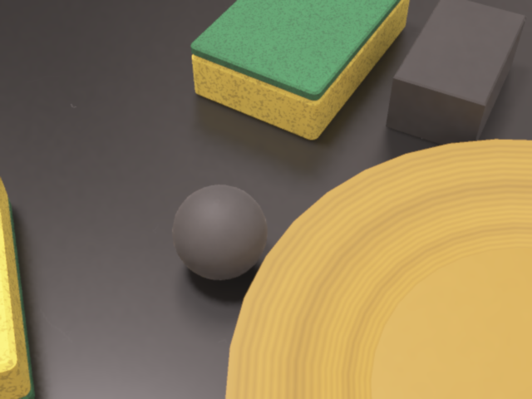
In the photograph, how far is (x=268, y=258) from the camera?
316 millimetres

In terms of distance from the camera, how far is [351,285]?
31.6cm

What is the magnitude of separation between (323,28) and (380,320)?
0.160m

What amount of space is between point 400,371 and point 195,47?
0.189 m

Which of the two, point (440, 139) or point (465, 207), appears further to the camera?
point (440, 139)

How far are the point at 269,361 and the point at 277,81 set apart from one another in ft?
0.466

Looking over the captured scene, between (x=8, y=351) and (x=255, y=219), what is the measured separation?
0.105 m

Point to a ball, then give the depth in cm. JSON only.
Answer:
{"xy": [219, 232], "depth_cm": 30.2}

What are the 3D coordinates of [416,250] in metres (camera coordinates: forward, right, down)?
(0.331, 0.065, 0.022)

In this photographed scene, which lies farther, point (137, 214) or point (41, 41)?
point (41, 41)

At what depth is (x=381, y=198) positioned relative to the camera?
341mm

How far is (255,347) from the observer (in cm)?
29.1

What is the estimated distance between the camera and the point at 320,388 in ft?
0.936

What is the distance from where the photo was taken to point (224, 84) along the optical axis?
0.390 metres

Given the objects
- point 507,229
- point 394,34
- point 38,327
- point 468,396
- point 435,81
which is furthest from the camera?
point 394,34

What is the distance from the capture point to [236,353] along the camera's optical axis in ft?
0.942

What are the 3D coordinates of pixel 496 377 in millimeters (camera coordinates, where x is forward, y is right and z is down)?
(295, 89, 69)

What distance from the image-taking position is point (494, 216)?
34.2cm
